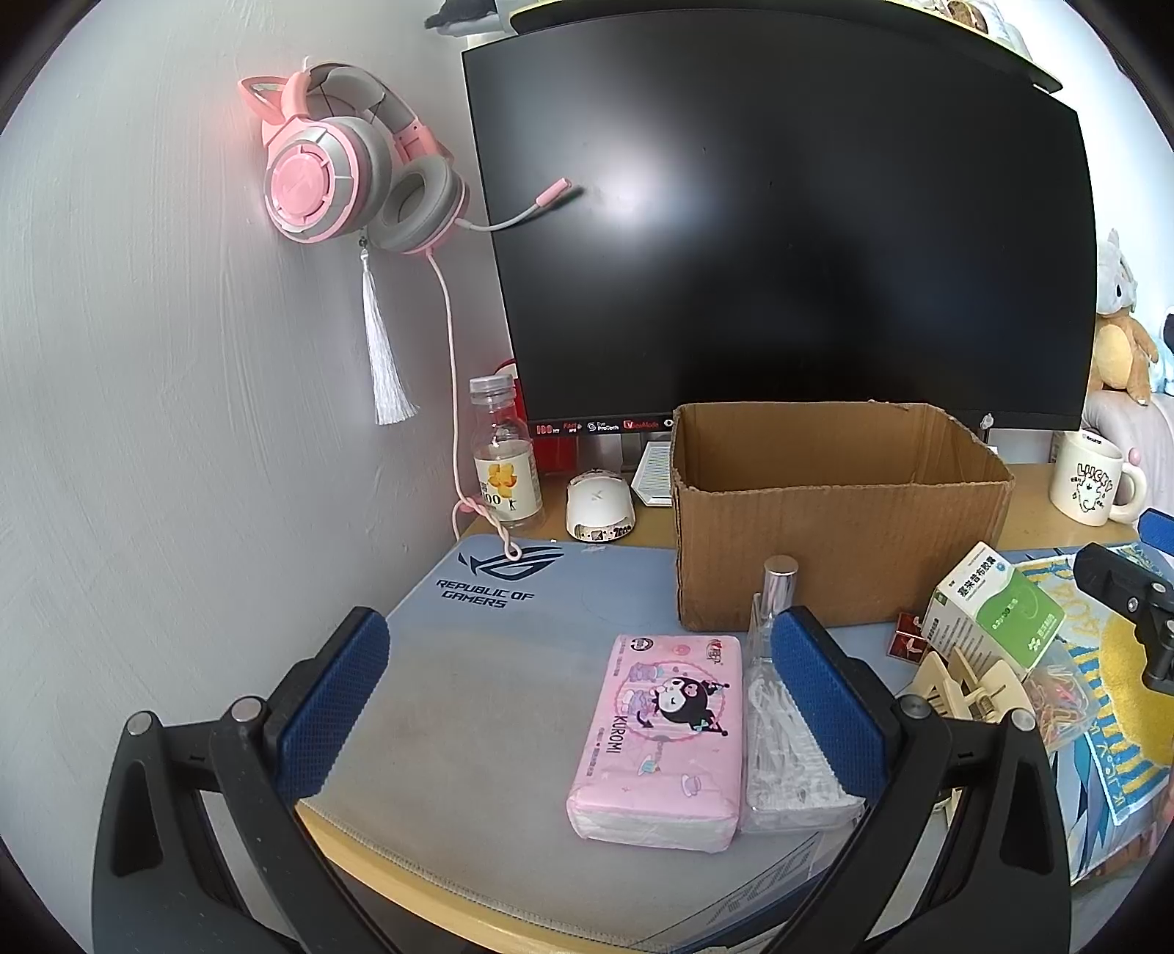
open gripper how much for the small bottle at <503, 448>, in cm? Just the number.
5.5
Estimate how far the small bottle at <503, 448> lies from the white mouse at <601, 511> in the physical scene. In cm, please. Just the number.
10.5
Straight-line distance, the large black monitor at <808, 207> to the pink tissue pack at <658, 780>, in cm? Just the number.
37.0
